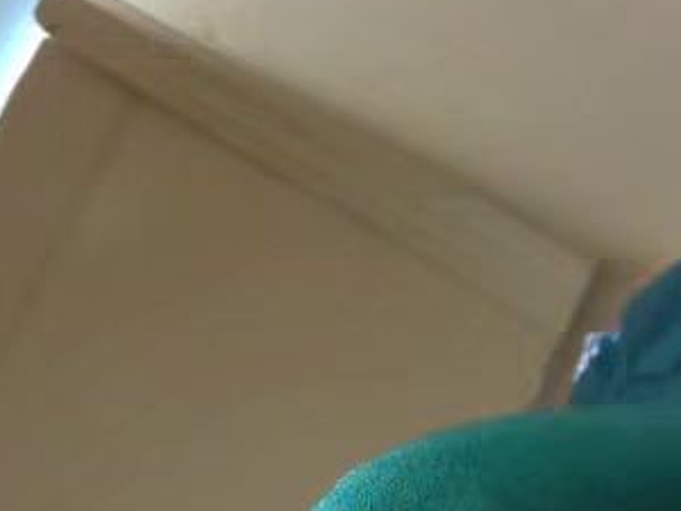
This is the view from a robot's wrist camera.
<question>How far off is point (101, 359) from whoever took this picture, in centimetres? Format: JSON</question>
<answer>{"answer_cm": 89.4}</answer>
<question>Quick one: depth of point (482, 19), in centimetres? Format: JSON</question>
<answer>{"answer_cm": 56.8}</answer>
<question>the camera and point (105, 332) more than 200 cm apart? Format: JSON</question>
<answer>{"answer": false}</answer>
<question>Depth-wise, which is further back, point (7, 12) or point (178, 305)? Format: JSON</question>
<answer>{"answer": "point (7, 12)"}</answer>
<question>Estimate how far from the lens point (57, 464) is. In centimetres, please. Format: JSON</question>
<answer>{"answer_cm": 87.4}</answer>
<question>Tell me the distance from the viewpoint to point (416, 350). In centimetres, please. Format: JSON</question>
<answer>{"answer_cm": 94.8}</answer>
<question>What's the length of the vector from point (178, 305) to point (416, 350), in centimetres? Format: JSON</question>
<answer>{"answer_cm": 30.8}</answer>
